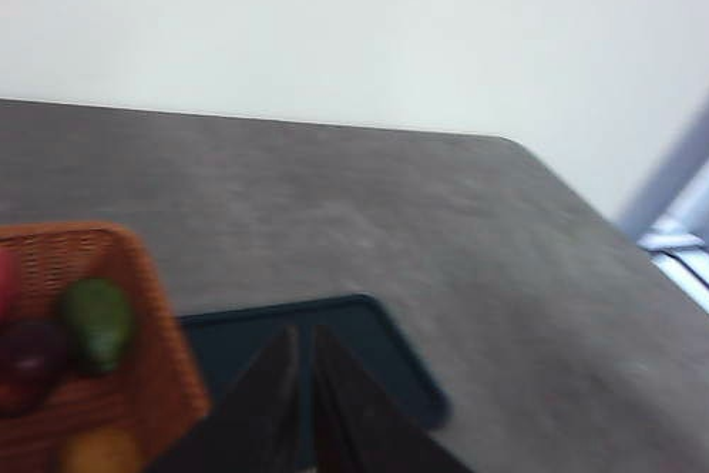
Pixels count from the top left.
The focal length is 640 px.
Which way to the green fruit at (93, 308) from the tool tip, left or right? Left, no doubt.
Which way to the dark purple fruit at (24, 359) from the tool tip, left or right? Left, no doubt.
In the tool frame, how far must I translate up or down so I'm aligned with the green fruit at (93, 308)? Shift 7.2 inches down.
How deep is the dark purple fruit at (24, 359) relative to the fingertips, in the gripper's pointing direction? Still 10.1 inches.
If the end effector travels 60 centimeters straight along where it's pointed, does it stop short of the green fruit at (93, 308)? No.
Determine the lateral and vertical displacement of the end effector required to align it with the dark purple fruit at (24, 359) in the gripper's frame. Move 7.3 inches left and 7.3 inches down.
